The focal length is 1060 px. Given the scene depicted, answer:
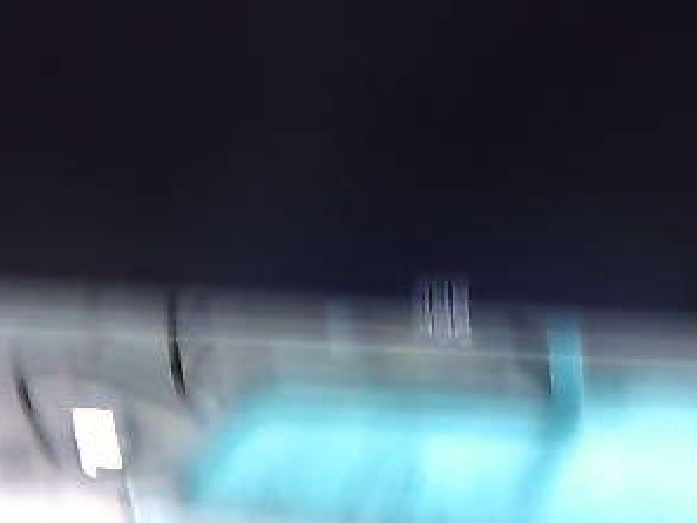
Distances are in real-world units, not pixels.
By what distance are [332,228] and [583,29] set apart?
12.7 centimetres

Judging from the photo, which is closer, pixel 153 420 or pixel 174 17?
pixel 174 17

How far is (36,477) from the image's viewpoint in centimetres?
70.0

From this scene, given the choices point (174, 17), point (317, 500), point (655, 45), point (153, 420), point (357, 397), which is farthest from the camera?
point (153, 420)

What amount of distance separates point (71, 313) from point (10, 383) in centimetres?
26.3

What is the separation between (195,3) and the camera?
0.418m

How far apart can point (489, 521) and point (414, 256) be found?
0.117m

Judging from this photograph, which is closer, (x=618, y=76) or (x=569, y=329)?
(x=618, y=76)

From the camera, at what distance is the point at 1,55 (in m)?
0.453

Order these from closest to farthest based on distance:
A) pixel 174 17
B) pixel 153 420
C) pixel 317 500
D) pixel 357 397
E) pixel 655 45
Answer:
pixel 655 45 → pixel 174 17 → pixel 317 500 → pixel 357 397 → pixel 153 420

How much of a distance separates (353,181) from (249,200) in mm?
46

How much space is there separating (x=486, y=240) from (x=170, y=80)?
14.1cm

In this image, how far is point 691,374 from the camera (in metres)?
0.552

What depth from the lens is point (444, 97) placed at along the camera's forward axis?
0.403m

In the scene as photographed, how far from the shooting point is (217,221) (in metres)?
0.453

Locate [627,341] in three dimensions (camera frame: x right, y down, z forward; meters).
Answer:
(0.112, 0.032, 0.424)

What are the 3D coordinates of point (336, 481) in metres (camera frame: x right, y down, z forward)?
(-0.005, 0.101, 0.484)

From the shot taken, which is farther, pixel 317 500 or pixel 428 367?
pixel 428 367

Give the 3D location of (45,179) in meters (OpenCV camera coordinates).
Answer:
(-0.131, -0.035, 0.469)

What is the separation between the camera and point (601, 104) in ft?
1.268

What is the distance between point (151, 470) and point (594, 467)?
0.327 meters

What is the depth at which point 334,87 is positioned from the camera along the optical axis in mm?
415

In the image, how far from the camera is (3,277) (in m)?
0.495
